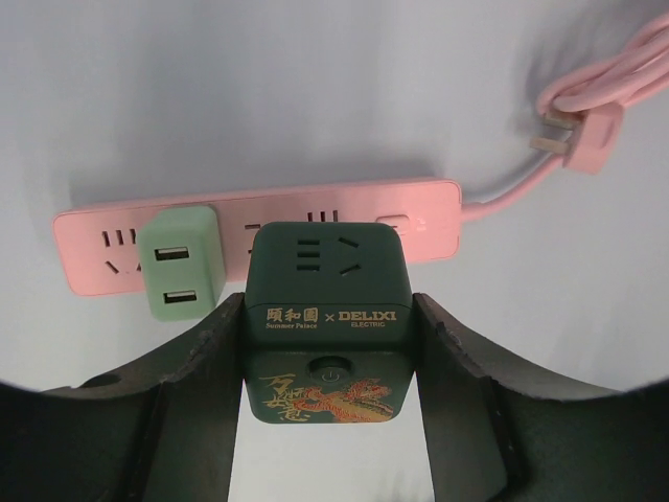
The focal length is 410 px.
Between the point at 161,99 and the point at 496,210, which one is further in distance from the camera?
the point at 496,210

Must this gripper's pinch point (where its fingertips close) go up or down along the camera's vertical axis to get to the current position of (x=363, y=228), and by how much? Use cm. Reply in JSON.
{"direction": "up", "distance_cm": 2.7}

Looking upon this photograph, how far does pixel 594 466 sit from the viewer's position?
4.7 centimetres

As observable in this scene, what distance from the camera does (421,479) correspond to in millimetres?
306

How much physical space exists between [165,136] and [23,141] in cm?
6.8

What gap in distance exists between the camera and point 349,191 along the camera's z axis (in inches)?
7.93

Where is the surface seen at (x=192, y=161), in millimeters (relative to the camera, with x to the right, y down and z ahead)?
(-76, -48, 213)

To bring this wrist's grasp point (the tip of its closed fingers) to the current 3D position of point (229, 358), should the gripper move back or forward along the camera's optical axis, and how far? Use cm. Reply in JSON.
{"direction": "back", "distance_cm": 4.3}

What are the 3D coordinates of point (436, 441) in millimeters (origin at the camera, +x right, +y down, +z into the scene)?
(26, 49, 107)

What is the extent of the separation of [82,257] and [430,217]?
0.564 feet

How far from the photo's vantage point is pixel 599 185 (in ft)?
0.82

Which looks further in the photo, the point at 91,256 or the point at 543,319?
the point at 543,319

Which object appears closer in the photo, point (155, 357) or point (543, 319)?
point (155, 357)

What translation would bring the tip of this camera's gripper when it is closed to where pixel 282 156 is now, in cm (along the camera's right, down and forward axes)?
(-2.8, -7.0, 6.8)

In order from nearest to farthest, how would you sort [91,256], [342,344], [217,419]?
[217,419], [342,344], [91,256]

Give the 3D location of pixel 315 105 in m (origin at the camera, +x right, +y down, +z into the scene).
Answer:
(-0.012, -0.078, 0.213)

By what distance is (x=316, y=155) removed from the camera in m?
0.22

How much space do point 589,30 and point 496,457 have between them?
245 millimetres

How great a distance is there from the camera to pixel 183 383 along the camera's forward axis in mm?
75

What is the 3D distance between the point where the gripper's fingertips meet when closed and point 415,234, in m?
0.08

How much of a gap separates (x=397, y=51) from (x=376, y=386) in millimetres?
168

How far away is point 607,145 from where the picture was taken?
196mm

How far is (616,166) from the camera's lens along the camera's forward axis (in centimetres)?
24.9

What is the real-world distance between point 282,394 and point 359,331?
3.5 centimetres

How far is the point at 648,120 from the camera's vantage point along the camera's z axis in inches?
9.57

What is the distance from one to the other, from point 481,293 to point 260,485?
203mm

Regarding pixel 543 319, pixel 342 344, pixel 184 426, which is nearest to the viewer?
pixel 184 426
